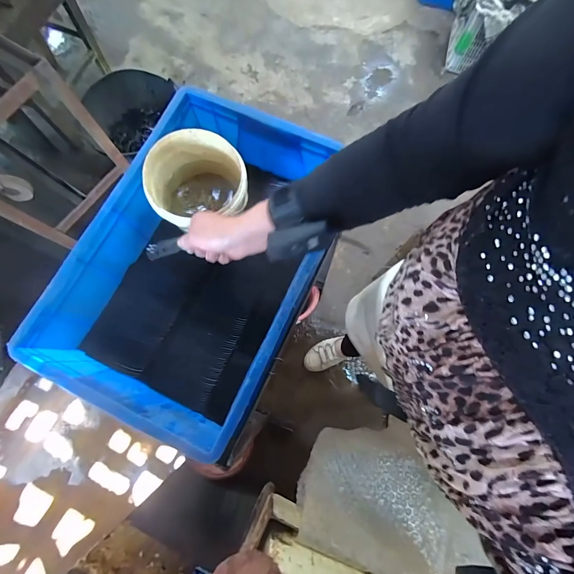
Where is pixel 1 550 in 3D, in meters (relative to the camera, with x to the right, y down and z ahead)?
(-0.950, 0.877, 1.050)

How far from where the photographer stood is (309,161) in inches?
22.44

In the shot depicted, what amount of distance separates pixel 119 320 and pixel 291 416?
2.403 feet

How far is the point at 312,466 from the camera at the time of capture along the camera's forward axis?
0.55 meters

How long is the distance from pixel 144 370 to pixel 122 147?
1.12m

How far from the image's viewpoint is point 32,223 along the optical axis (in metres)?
0.93

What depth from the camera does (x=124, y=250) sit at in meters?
0.57

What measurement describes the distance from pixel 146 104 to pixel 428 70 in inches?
53.43

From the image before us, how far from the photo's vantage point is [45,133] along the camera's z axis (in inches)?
54.27

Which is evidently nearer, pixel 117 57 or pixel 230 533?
pixel 230 533

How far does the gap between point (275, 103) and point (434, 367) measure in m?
1.59

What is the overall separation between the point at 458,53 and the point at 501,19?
0.19m

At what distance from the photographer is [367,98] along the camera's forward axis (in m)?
1.52

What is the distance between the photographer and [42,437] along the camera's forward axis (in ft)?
3.73

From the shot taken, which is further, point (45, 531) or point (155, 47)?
point (155, 47)

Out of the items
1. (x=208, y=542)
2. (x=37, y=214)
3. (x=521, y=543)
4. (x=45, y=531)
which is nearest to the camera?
(x=521, y=543)

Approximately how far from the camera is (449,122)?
0.814ft

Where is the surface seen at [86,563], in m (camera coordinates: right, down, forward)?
(-0.306, 0.421, 0.480)

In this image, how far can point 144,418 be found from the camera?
0.43 m

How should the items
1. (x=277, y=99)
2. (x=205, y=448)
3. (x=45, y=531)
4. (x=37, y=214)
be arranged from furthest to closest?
1. (x=277, y=99)
2. (x=37, y=214)
3. (x=45, y=531)
4. (x=205, y=448)

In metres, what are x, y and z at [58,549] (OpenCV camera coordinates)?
(-0.755, 0.867, 1.040)

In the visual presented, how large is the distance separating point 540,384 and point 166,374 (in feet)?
1.78
